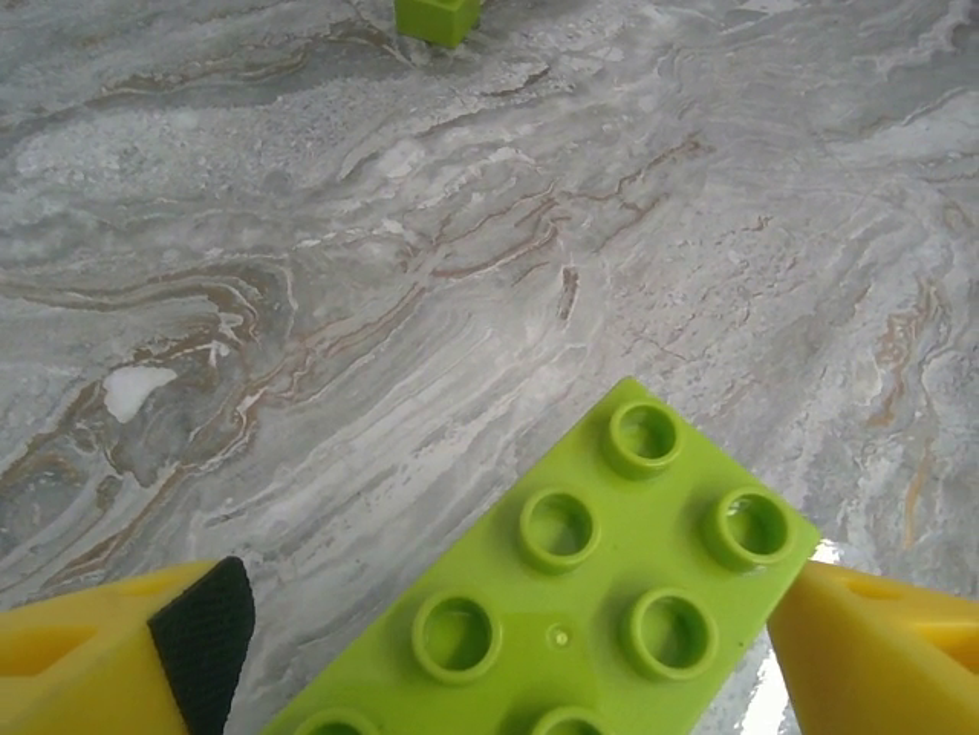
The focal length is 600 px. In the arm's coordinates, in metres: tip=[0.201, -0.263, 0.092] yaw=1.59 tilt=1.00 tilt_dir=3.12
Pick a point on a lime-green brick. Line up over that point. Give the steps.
Lime-green brick: pixel (588, 605)
Spot straight below the gripper: (505, 594)
Offset right in the image ≈ 0.007 m
Offset up in the image ≈ -0.007 m
Image right, in the arm's axes = (cos(yaw), sin(yaw)) = (cos(1.59), sin(1.59)) = (-0.019, 1.000)
Image up, in the arm's axes = (-sin(yaw), cos(yaw)) = (-1.000, -0.019)
Move = offset right × image right + offset up × image up = 0.007 × (-0.019, 1.000) + (-0.007) × (-1.000, -0.019) = (0.007, 0.007) m
Target = tip + move = (0.201, -0.263) + (0.007, 0.007) = (0.208, -0.256) m
Distance to move = √(0.007² + 0.007²) = 0.010 m
Lined up to begin with (within 0.02 m)? 0.010 < 0.02, so yes
